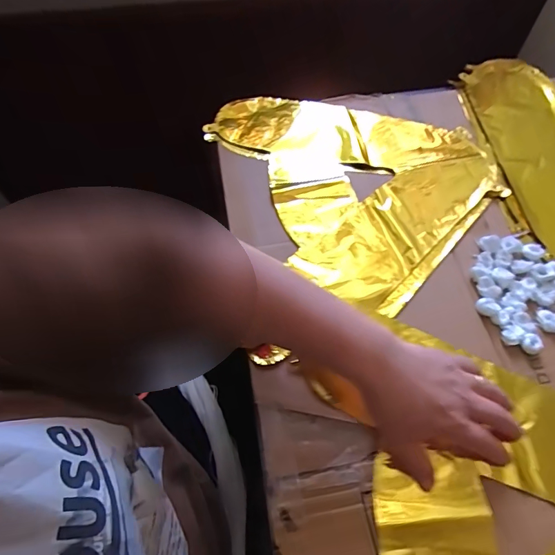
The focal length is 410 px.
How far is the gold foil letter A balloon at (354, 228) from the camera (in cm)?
51.8
